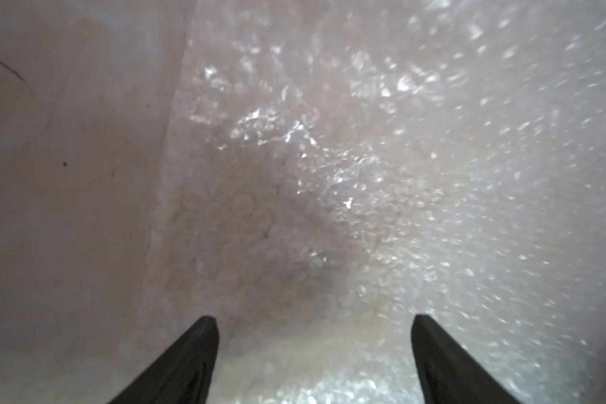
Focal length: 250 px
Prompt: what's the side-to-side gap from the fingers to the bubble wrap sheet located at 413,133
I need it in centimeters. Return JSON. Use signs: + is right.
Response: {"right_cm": 5.5}

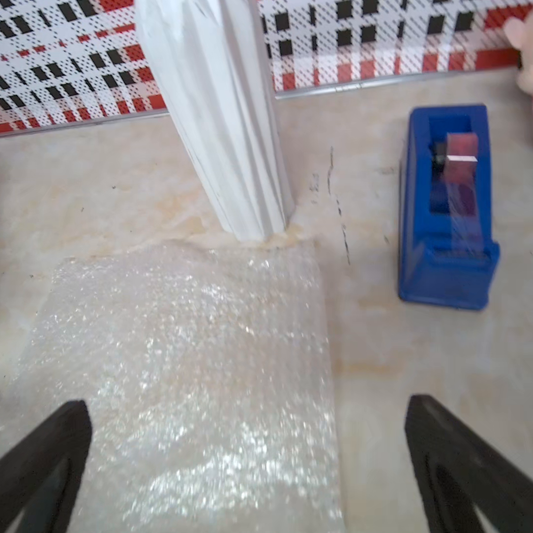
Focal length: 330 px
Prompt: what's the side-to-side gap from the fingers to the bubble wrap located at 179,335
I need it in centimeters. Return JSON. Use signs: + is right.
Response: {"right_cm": -6.2}

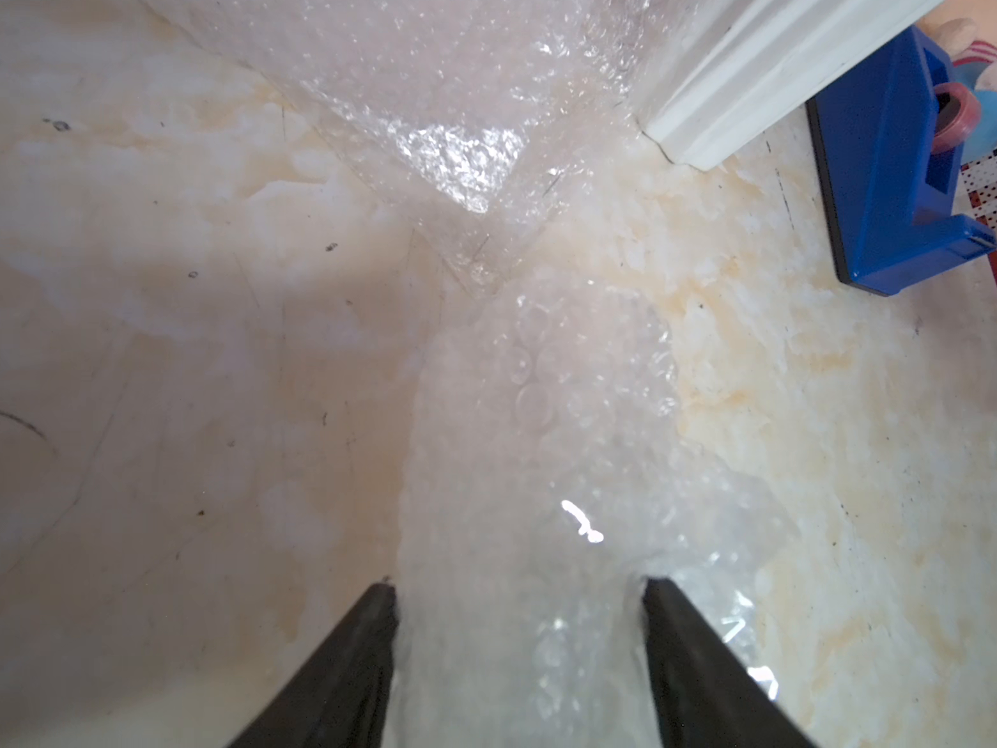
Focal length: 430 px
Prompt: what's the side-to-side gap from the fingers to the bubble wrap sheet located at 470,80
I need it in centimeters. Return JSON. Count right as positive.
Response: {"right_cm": -1.6}

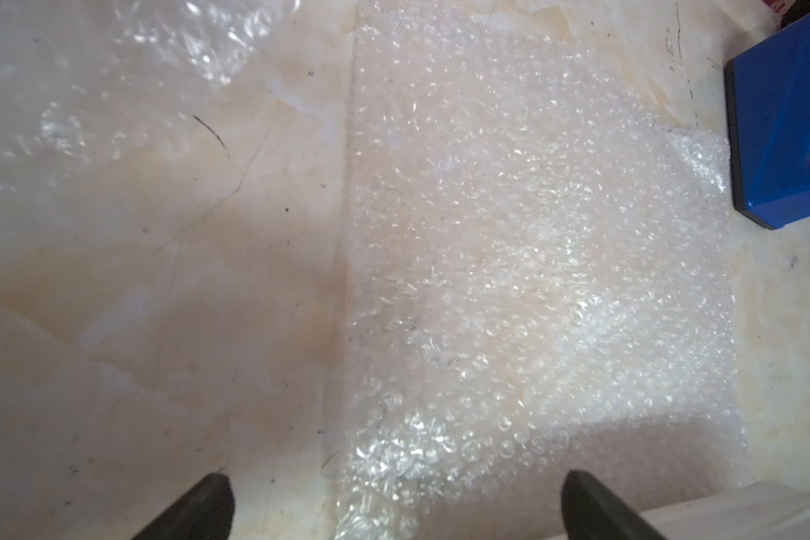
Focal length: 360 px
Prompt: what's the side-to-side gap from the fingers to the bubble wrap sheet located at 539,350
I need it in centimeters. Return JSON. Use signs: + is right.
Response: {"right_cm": 7.6}

